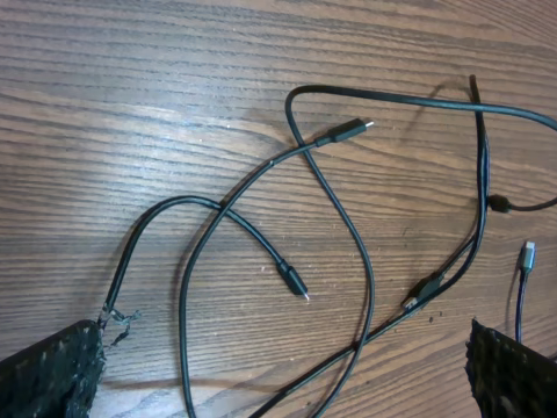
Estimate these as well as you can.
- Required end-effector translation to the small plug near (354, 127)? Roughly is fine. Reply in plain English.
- My fingers reach the small plug near (354, 127) once I move 5 centimetres to the right, 1 centimetre up and 20 centimetres forward.
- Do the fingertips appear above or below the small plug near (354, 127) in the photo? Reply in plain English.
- The fingertips appear below the small plug near (354, 127) in the photo.
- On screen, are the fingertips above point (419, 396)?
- Yes.
